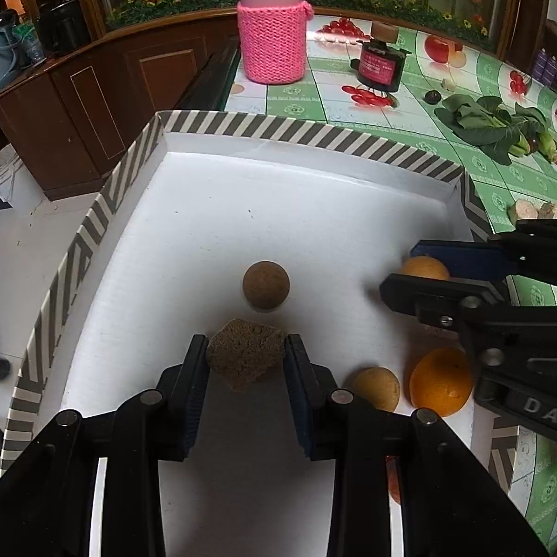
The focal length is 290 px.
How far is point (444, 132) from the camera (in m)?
0.234
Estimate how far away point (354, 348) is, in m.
0.129
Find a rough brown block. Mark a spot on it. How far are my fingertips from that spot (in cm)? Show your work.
Where the fingertips would meet: pixel (245, 343), depth ≈ 13.1 cm
Rough brown block: pixel (244, 352), depth ≈ 10.7 cm
Forward = object depth − fingertip depth = 10.7 − 13.1 = -2.4 cm
Right of the fingertips ≈ 0.0 cm
Down from the fingertips ≈ -0.2 cm
Total distance = √(forward² + right² + down²) = √((-2.4)² + 0.0² + (-0.2)²) = 2.4 cm
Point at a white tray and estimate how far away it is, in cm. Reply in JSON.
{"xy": [306, 143], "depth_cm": 17.2}
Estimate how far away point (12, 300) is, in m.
1.015
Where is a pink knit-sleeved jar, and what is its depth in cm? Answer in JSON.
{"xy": [271, 24], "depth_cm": 21.6}
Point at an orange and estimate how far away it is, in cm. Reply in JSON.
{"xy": [441, 381], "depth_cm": 9.5}
